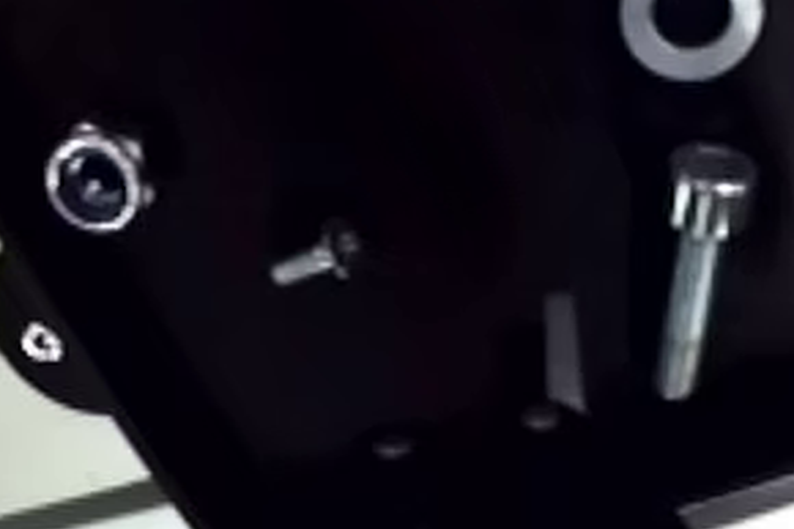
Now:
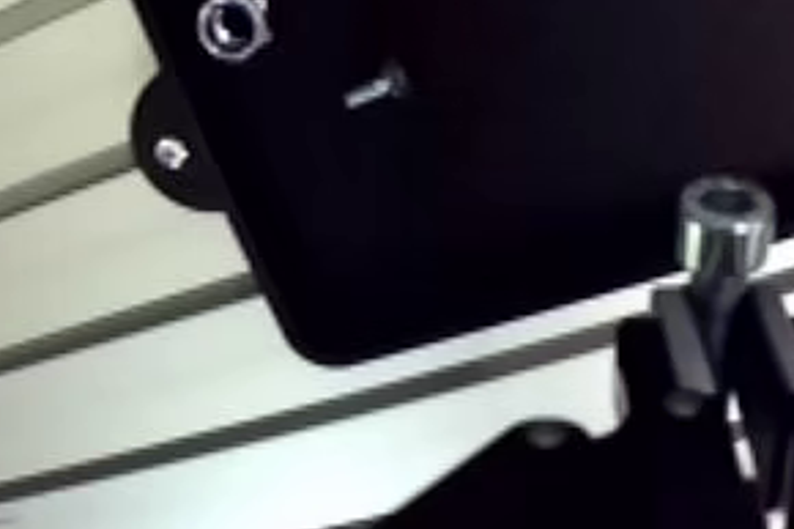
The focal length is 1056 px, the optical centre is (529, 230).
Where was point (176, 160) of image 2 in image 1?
[51, 351]
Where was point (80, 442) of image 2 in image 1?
out of view
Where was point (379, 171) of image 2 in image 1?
[331, 361]
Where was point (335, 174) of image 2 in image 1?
[271, 364]
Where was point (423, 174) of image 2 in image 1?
[394, 363]
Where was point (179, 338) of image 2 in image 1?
out of view
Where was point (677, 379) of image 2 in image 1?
on the gripper
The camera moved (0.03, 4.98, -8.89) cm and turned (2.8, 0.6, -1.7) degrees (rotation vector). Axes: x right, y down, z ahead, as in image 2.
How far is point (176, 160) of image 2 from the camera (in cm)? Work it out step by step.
Match in image 1: (51, 351)
Lens distortion: too large to triangulate
Depth: about 27.7 cm
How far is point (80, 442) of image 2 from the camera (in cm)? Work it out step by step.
Match in image 1: out of view, so can't triangulate
Depth: about 33.2 cm
